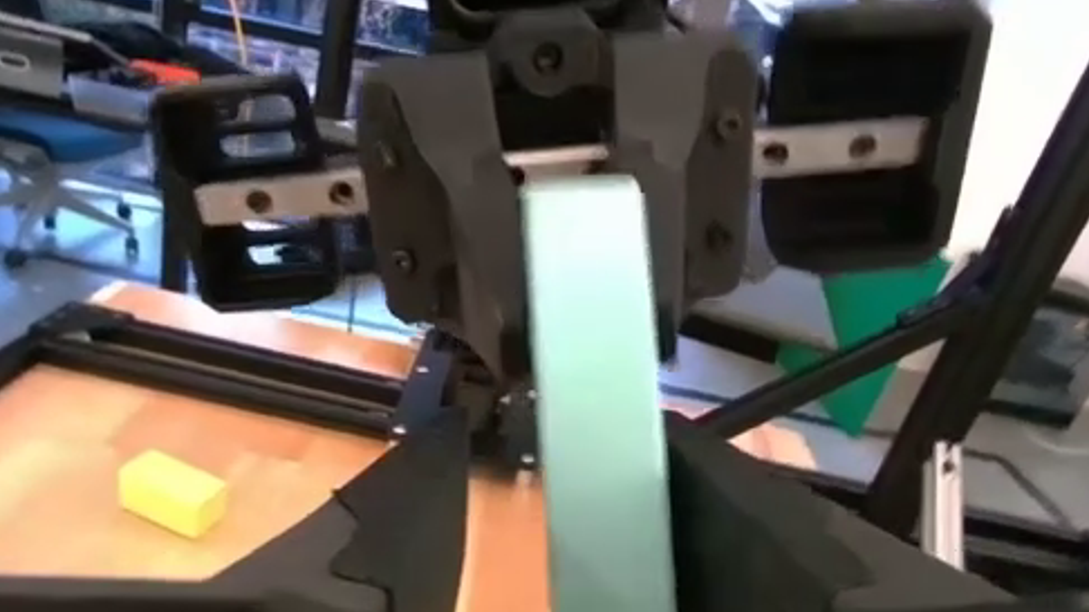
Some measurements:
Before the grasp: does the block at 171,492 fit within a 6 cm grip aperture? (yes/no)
Yes
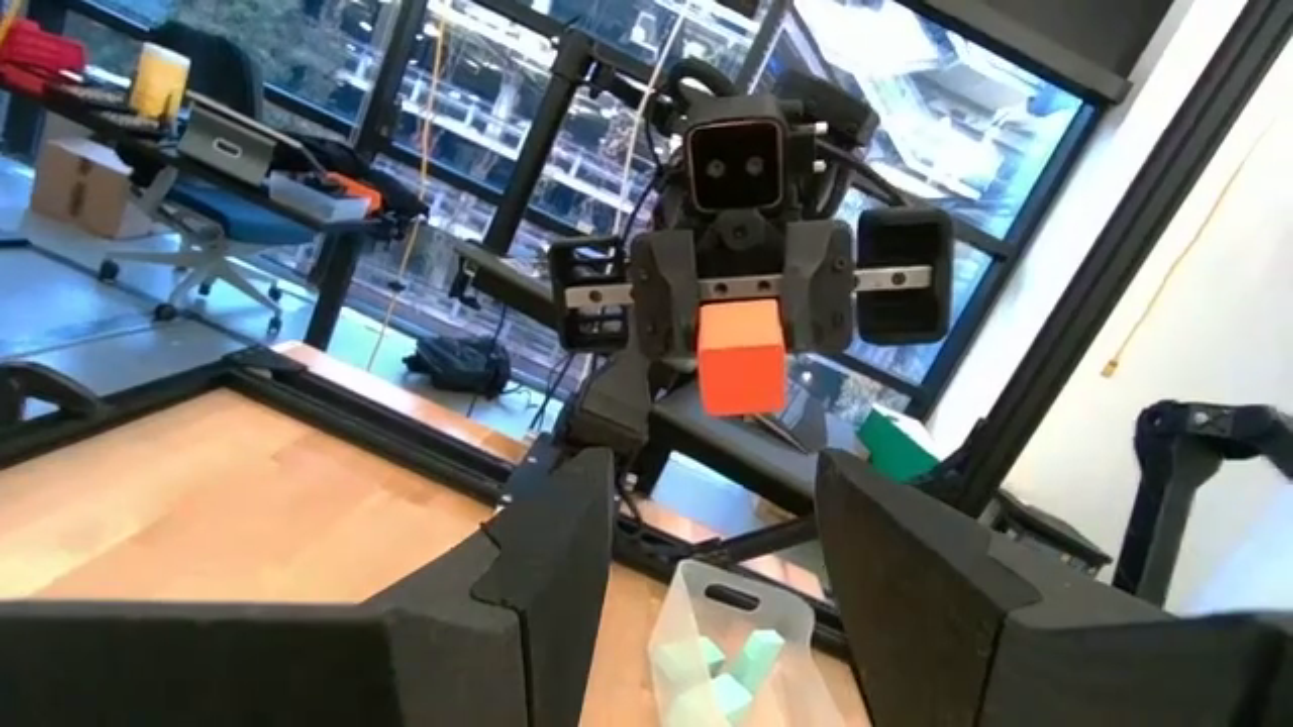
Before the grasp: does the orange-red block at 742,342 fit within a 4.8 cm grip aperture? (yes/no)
Yes
